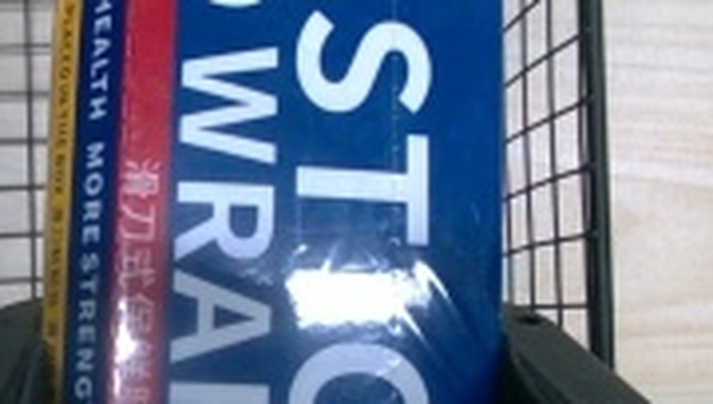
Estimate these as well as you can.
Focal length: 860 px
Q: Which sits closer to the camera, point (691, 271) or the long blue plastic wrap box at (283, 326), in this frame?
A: the long blue plastic wrap box at (283, 326)
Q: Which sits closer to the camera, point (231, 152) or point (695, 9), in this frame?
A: point (231, 152)
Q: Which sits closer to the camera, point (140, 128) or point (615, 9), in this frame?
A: point (140, 128)
